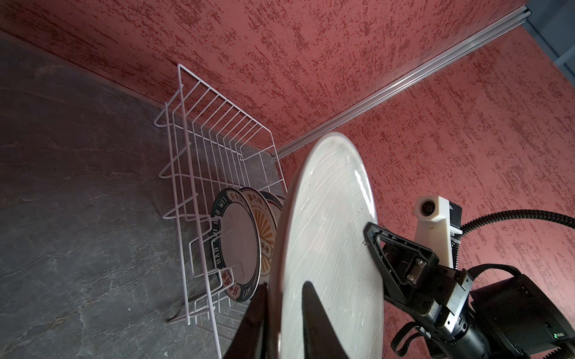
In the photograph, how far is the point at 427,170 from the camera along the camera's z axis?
0.714 metres

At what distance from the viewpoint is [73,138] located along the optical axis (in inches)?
11.24

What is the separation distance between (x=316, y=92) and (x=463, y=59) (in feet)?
1.790

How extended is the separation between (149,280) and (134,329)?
5.7 cm

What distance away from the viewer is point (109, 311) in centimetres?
24.9

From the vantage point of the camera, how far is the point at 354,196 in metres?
0.206

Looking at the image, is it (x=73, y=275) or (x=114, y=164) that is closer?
(x=73, y=275)

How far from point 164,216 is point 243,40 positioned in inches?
13.51

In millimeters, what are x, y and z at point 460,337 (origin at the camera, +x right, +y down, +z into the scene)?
(194, 166, 223)

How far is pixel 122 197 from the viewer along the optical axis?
0.312 metres

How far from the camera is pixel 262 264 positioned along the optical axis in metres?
0.324

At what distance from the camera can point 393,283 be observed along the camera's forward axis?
0.711 feet

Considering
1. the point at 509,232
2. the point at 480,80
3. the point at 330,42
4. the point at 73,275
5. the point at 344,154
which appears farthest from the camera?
the point at 480,80

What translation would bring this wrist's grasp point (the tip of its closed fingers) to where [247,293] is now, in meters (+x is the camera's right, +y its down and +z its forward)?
(-0.059, 0.120, 0.224)

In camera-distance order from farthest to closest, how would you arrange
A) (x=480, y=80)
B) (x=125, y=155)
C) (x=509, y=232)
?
(x=480, y=80)
(x=509, y=232)
(x=125, y=155)

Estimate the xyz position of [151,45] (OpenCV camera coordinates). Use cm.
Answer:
(-23.3, -21.7, 35.1)

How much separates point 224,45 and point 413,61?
0.630 metres

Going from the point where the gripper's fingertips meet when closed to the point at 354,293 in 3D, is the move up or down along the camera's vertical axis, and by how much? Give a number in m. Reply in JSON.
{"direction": "down", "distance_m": 0.051}

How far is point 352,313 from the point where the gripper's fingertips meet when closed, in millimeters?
118

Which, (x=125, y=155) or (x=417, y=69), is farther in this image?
(x=417, y=69)

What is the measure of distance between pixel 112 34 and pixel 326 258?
43.9 cm

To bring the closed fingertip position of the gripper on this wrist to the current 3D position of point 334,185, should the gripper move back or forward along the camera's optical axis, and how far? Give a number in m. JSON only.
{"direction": "forward", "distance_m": 0.074}

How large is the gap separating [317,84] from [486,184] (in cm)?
61.3

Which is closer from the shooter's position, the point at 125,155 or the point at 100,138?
the point at 100,138

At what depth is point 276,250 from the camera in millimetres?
91

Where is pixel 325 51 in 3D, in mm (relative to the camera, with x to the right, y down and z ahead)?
(99, -290, 496)

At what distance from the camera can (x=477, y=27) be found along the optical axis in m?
0.637
